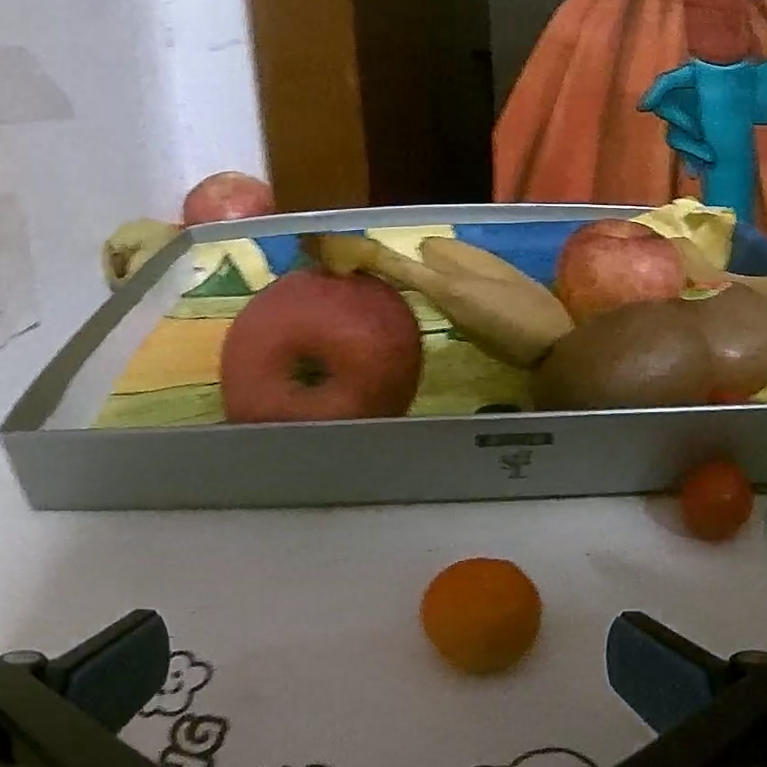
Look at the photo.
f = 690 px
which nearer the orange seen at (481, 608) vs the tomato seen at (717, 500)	orange
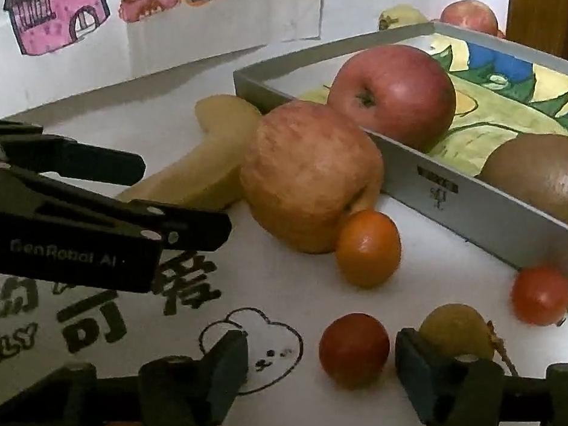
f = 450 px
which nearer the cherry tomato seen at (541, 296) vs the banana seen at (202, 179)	cherry tomato
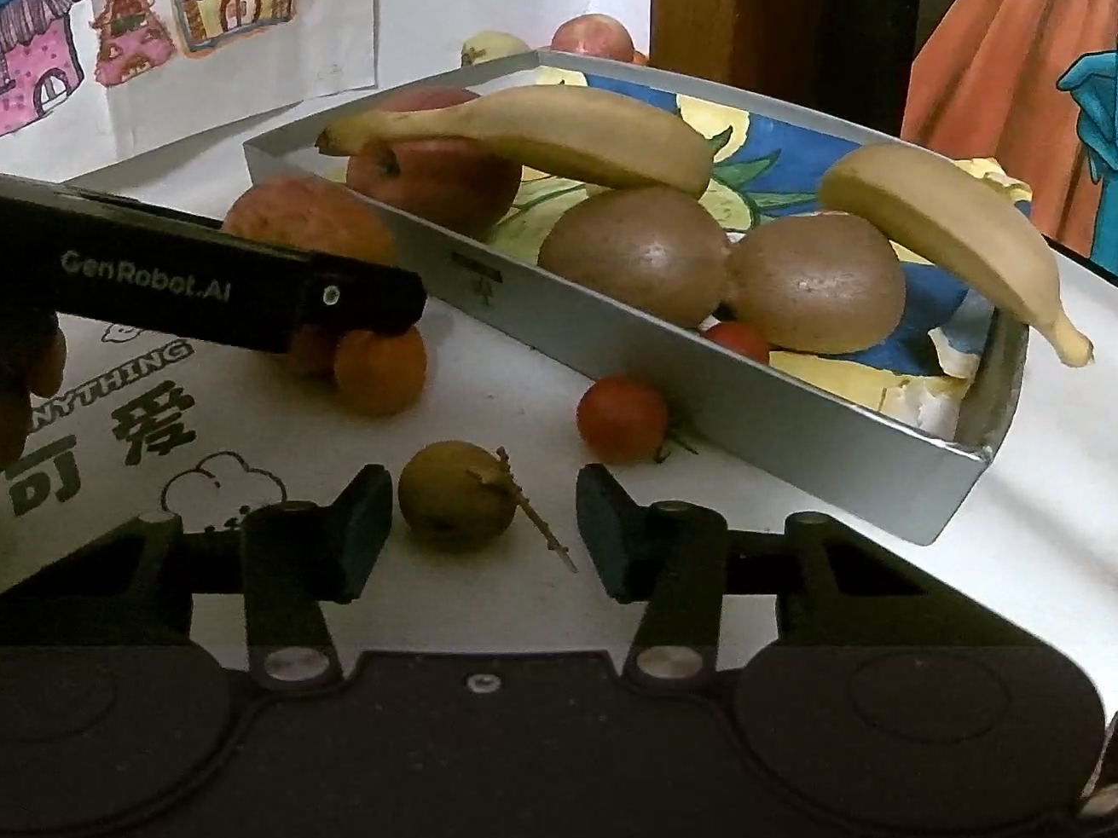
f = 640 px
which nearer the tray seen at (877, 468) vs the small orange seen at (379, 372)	tray
